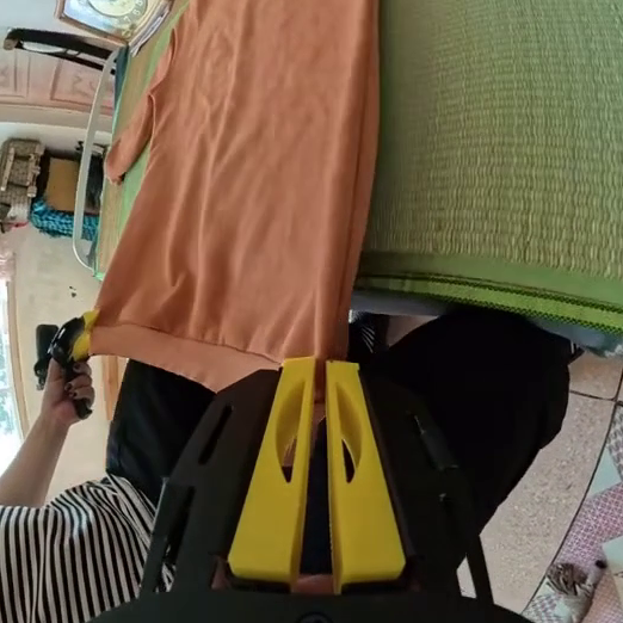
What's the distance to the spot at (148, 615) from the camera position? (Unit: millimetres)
36
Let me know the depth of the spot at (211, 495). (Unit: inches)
2.6
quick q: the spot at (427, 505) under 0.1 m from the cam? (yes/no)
yes
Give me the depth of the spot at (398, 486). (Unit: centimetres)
6.8
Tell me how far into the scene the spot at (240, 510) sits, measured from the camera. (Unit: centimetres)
6.3
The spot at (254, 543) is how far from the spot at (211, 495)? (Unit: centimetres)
1.6
